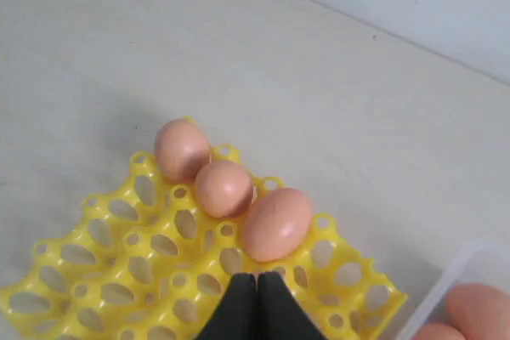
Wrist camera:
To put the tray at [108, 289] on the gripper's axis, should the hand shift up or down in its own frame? Go down.
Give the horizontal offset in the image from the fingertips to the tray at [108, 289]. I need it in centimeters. 10.3cm left, roughly.
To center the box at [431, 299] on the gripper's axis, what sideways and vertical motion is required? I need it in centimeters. Move the gripper 12.0cm right and 9.4cm down.
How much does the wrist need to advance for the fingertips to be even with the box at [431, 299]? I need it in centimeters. Still 13.4cm.
